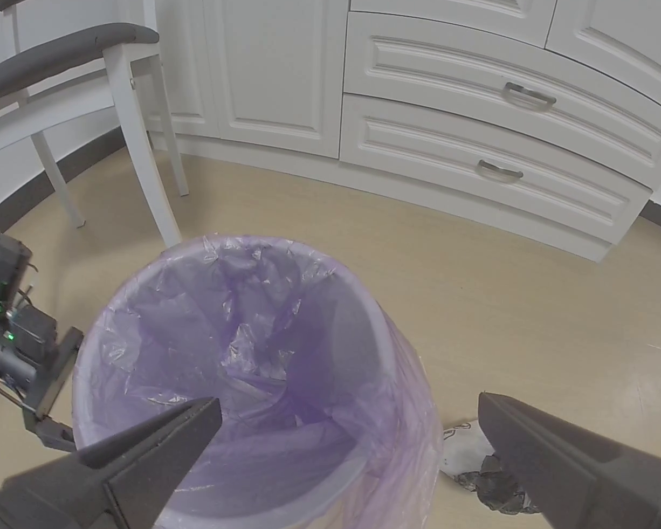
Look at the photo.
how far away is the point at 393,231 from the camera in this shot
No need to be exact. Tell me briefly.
Somewhere near 26in.

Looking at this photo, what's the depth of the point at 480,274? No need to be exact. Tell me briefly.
The camera is 22in from the point at 480,274.

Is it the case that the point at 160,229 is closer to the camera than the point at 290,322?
No.

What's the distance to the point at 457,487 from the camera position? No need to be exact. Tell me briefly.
I'd say 11in.

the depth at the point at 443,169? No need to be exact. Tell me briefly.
About 24in.

